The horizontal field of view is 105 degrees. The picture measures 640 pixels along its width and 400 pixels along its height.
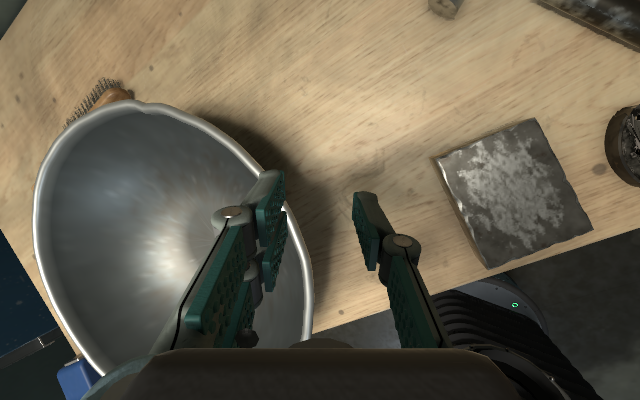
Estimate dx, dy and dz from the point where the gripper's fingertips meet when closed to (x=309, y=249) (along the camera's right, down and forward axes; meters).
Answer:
(-0.014, 0.056, 0.199)

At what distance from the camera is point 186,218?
0.371 m

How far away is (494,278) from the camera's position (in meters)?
0.899

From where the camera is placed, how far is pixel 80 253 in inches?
12.93

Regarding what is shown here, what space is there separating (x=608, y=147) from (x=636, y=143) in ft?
0.052

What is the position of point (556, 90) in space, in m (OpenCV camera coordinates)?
(0.225, -0.104, 0.234)

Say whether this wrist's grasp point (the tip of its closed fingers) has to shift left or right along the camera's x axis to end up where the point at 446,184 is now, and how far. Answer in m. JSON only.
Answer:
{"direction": "right", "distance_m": 0.124}

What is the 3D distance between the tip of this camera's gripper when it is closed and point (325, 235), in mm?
193

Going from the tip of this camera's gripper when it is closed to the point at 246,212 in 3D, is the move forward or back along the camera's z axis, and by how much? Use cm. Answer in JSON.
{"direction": "back", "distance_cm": 4.0}

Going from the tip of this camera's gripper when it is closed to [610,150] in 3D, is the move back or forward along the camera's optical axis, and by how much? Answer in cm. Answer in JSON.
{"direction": "forward", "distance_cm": 9.4}

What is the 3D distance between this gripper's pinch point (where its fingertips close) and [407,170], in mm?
185

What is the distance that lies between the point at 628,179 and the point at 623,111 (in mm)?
62

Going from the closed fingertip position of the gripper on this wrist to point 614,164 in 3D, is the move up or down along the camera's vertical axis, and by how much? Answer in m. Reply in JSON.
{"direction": "up", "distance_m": 0.044}

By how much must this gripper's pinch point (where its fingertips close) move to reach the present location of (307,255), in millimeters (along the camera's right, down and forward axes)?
(-10, 35, 73)

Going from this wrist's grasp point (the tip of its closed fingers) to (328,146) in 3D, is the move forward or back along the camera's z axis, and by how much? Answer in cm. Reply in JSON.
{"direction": "forward", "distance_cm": 16.7}

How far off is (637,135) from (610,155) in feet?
0.071

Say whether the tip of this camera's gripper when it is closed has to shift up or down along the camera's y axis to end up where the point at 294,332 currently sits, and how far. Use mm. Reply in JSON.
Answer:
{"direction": "down", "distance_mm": 135}

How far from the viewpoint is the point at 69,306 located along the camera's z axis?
31.6 cm

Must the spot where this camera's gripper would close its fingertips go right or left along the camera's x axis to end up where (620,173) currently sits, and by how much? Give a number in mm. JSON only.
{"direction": "right", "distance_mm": 278}

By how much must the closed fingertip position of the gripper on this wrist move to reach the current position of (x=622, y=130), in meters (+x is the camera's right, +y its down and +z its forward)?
(0.265, -0.072, 0.083)
